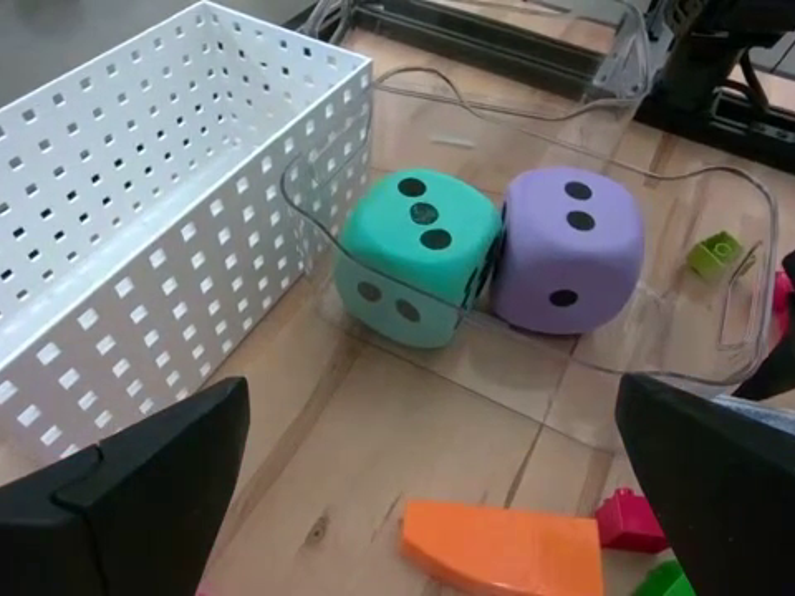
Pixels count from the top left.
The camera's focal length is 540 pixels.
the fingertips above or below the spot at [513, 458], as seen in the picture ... above
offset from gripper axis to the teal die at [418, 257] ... right 1 centimeter; down 2 centimeters
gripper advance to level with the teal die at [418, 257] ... 19 centimeters
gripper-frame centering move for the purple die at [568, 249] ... right 9 centimeters; down 2 centimeters
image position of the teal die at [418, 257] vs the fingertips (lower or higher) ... higher
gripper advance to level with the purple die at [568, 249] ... 20 centimeters
